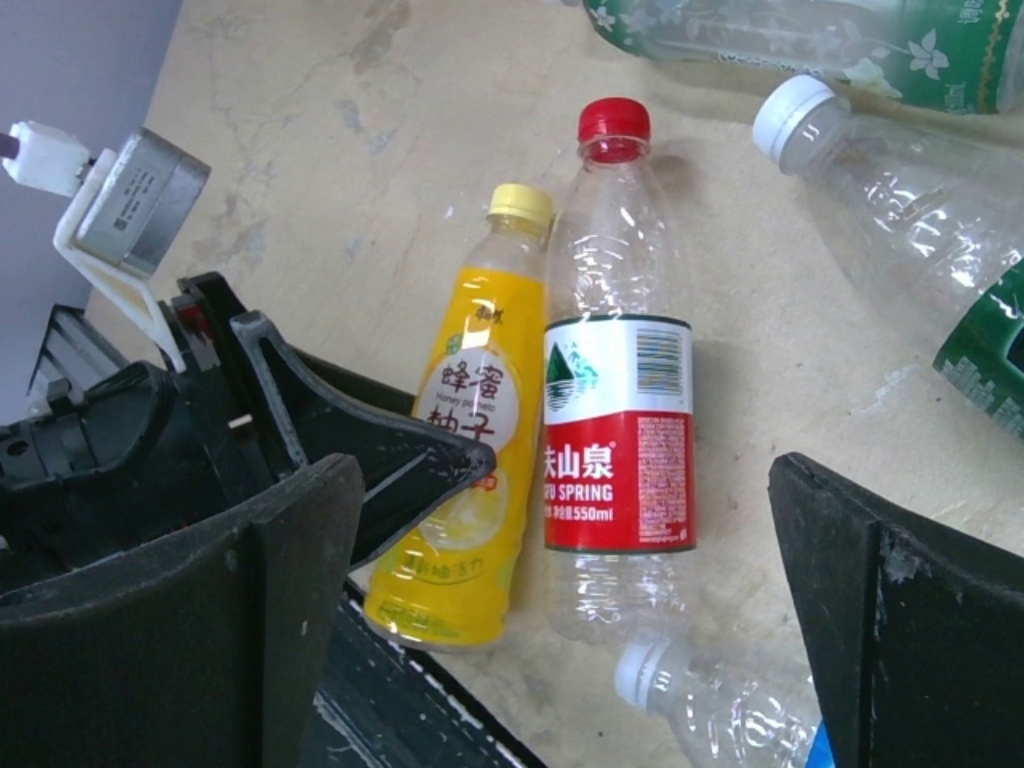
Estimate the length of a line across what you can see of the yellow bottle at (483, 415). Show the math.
Real size ≈ 21.6 cm
Opposite edges: (425, 649), (540, 191)
Apparent size = sqrt((540 - 425)^2 + (649 - 191)^2) = 472 px
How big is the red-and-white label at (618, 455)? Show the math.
Real size ≈ 8.8 cm
Opposite edges: (616, 319), (620, 551)
Apparent size = sqrt((620 - 616)^2 + (551 - 319)^2) = 232 px
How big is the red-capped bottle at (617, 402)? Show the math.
Real size ≈ 22.3 cm
Opposite edges: (612, 98), (622, 640)
Apparent size = sqrt((622 - 612)^2 + (640 - 98)^2) = 542 px
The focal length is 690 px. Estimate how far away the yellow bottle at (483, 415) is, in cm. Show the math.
Depth = focal length * real size / apparent size = 690 * 21.6 / 472 = 31.6 cm
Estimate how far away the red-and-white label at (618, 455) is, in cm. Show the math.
Depth = focal length * real size / apparent size = 690 * 8.8 / 232 = 26.2 cm
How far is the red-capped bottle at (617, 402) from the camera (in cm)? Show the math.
Depth = focal length * real size / apparent size = 690 * 22.3 / 542 = 28.4 cm
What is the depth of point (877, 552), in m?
0.098
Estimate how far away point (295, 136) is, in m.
0.494
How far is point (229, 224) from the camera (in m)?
0.530
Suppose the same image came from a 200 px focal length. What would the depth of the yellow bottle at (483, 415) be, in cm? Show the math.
Depth = focal length * real size / apparent size = 200 * 21.6 / 472 = 9.2 cm
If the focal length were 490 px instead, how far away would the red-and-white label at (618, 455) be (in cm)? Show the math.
Depth = focal length * real size / apparent size = 490 * 8.8 / 232 = 18.6 cm
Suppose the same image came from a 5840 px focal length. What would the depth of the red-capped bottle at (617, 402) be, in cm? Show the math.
Depth = focal length * real size / apparent size = 5840 * 22.3 / 542 = 240.3 cm
